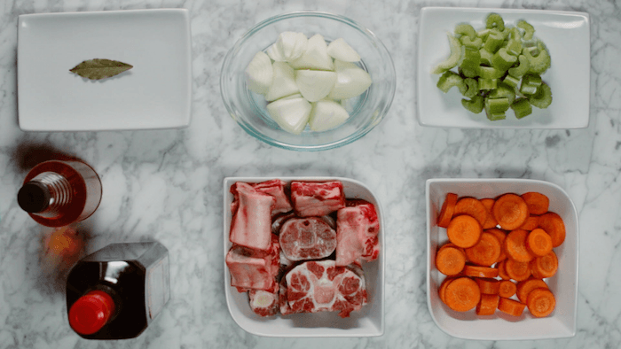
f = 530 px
Prompt: From the camera's point of view, is the glass bottle at <118, 290> more than 780 millimetres away?
A: No
B: Yes
Response: A

Prompt: Who's farther from the camera here, the raw red meat at <322, 289> or the red bottle cap at <90, 312>?
A: the raw red meat
B: the red bottle cap
Response: A

Prompt: I need to know if the white square plate at <113, 94> is closer than 720 millimetres to the camera.
A: No
B: Yes
Response: B

Prompt: how far away is the white serving plate at <557, 76> from the camera in this shot
A: 546 millimetres
B: 314 millimetres
Response: A

Prompt: How far off is the clear glass bowl at <330, 31> from the white serving plate at <557, 76>?
A: 120 millimetres
B: 480 millimetres
C: 960 millimetres
D: 240 millimetres
Response: D

